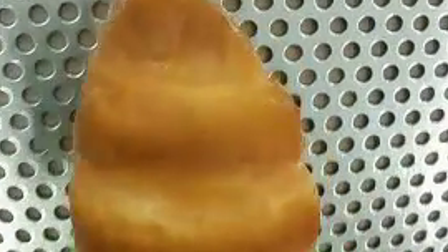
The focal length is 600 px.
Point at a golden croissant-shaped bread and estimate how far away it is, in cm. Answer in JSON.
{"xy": [196, 206], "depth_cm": 10.3}
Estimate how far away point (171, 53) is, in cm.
10.5
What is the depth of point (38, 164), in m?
0.16
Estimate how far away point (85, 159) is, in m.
0.11
